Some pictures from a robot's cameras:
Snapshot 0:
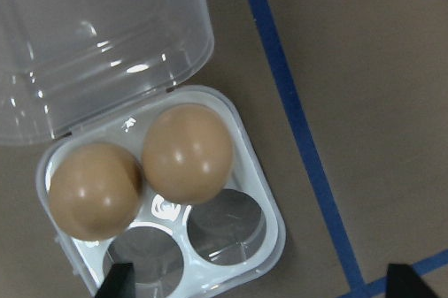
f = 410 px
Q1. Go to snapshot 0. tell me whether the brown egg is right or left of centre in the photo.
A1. Left

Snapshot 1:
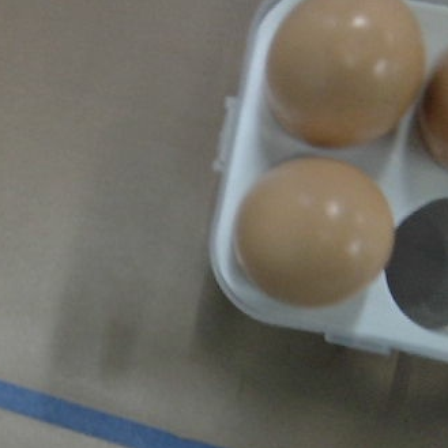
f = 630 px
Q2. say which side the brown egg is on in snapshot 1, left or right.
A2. Right

